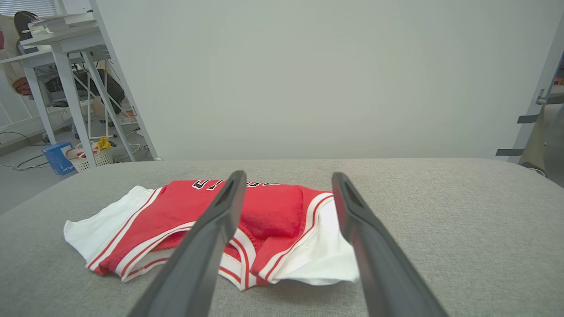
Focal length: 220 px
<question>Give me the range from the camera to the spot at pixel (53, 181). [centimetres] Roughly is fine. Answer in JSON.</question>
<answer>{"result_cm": 143}</answer>
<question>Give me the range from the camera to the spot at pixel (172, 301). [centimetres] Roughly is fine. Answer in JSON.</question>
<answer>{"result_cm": 5}</answer>
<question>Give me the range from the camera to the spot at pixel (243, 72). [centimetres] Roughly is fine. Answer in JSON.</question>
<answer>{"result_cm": 63}</answer>
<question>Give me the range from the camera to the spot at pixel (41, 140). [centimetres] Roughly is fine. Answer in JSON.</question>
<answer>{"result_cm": 237}</answer>
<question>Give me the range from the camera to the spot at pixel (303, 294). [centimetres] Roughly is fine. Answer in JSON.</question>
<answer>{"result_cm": 21}</answer>
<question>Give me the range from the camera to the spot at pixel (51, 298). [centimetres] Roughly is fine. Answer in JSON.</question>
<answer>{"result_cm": 24}</answer>
